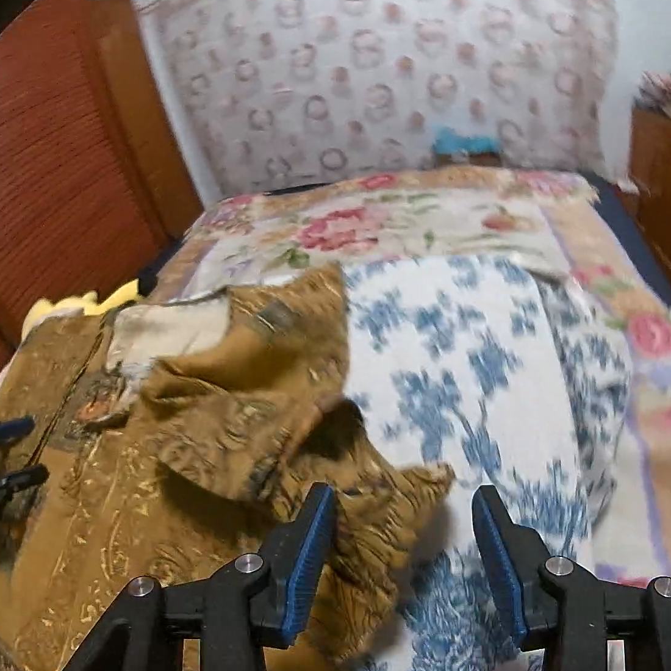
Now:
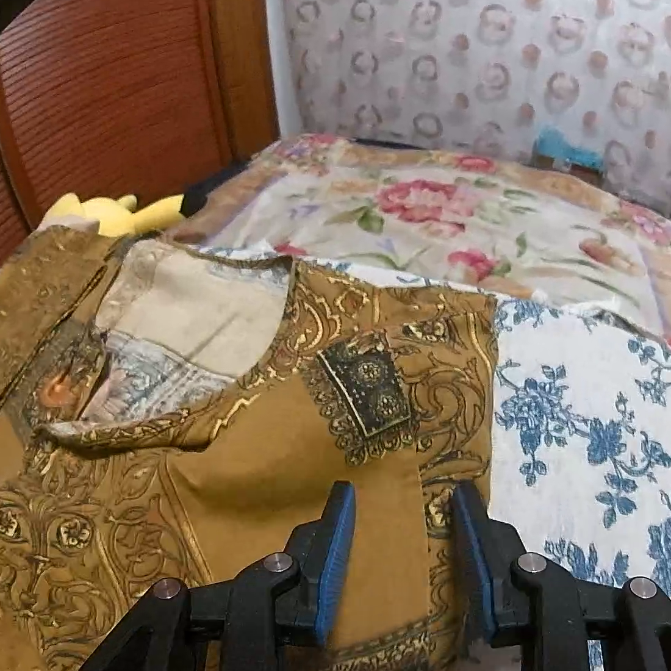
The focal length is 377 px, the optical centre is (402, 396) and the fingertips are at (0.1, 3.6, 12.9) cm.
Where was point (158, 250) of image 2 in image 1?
[139, 310]
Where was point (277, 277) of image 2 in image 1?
[221, 301]
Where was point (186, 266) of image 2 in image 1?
[162, 313]
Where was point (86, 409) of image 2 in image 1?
[116, 407]
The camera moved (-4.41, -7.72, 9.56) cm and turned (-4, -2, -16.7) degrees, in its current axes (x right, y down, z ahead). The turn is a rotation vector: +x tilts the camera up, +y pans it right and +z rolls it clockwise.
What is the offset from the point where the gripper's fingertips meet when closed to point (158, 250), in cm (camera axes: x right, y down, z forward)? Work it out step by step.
Match in image 1: (139, 310)
Lens distortion: too large to triangulate
Depth by eye: about 21.6 cm
Right of the camera: about -17.7 cm
Down from the camera: about -10.6 cm
From the fingertips = (right, down, depth) - fingertips = (-17.7, -10.6, 21.6) - (0.1, 3.6, 12.9) = (-17.8, -14.2, 8.7) cm
If I closed now, would that point be between the fingertips? no
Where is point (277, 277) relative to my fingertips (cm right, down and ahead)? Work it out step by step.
Match in image 1: (221, 301)
Lens distortion: too large to triangulate
Depth by eye: about 20.0 cm
Right of the camera: about -7.2 cm
Down from the camera: about -6.8 cm
From the fingertips = (right, down, depth) - fingertips = (-7.2, -6.8, 20.0) - (0.1, 3.6, 12.9) = (-7.3, -10.4, 7.1) cm
If I closed now, would that point be between the fingertips? no
